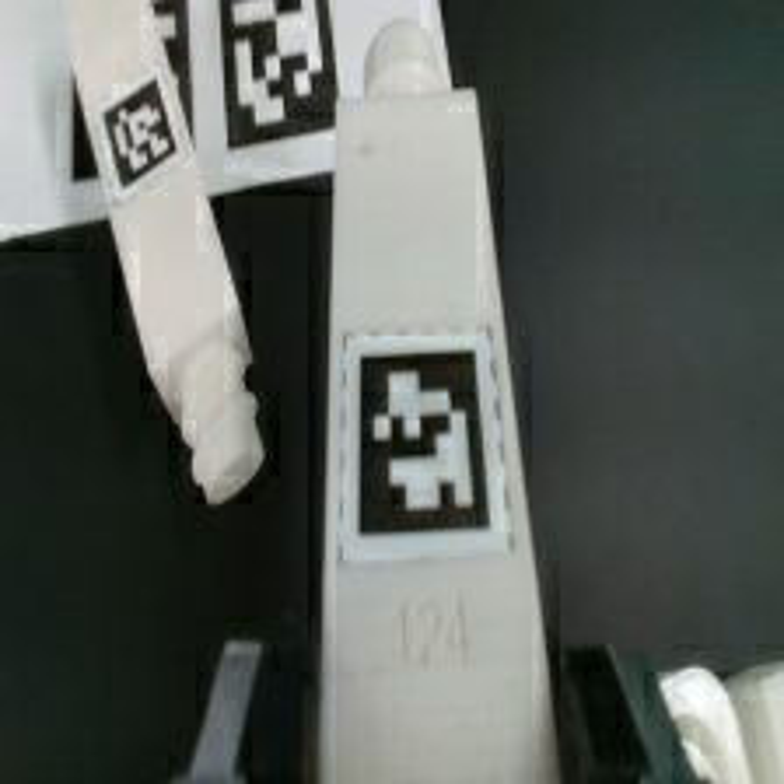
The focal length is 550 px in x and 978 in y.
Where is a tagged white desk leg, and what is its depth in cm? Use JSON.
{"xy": [183, 299], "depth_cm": 18.7}
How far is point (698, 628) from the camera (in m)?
0.206
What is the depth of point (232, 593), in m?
0.194
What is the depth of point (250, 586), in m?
0.195
